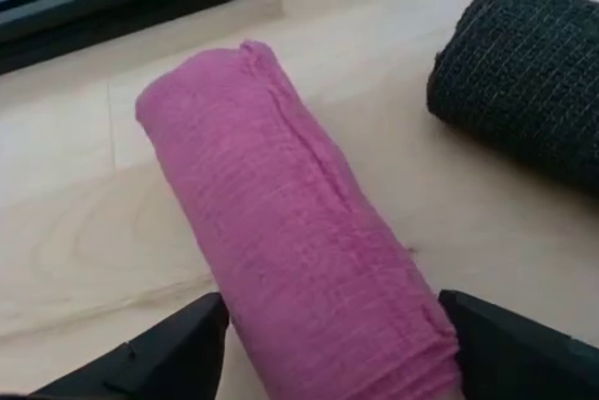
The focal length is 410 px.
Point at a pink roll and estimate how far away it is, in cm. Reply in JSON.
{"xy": [295, 241], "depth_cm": 9.0}
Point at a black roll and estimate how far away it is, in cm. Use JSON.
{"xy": [574, 103], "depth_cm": 10.0}
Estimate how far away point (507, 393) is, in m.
0.079
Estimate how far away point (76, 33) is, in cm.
16.8
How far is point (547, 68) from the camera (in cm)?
10.3
